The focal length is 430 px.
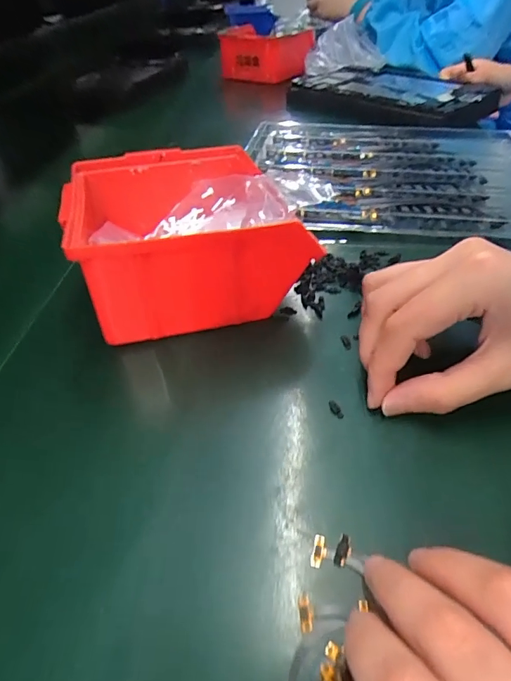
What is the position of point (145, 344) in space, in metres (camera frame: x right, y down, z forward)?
(-0.064, 0.002, 0.249)

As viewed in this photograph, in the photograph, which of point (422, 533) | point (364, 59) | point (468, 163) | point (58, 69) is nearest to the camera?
point (422, 533)

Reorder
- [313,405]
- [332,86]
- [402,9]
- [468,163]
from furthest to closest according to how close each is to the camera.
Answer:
[402,9] → [332,86] → [468,163] → [313,405]

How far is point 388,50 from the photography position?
2.513 feet

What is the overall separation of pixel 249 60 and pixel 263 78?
0.117ft

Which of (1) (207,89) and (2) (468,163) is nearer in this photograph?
(2) (468,163)

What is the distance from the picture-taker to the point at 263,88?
0.74 metres

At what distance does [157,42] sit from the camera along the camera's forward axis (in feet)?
3.68

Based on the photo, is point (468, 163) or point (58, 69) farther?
point (58, 69)

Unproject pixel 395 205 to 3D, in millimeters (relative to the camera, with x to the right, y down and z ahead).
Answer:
(109, -105, 336)

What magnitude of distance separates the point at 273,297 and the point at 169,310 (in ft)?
0.20

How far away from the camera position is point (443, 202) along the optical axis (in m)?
0.34

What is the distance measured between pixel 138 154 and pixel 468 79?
52.7cm

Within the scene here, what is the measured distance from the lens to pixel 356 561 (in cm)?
15.6

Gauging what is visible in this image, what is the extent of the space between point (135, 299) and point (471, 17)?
33.03 inches

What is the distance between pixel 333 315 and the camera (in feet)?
0.86

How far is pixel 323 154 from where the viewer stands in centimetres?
42.6

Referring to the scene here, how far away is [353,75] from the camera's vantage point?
64.5 centimetres

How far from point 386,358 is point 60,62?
137.2cm

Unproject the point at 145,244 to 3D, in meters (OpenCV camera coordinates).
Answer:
(-0.052, -0.045, 0.204)

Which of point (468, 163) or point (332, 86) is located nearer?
point (468, 163)

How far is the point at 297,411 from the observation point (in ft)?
0.69

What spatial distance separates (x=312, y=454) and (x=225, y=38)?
78.2cm
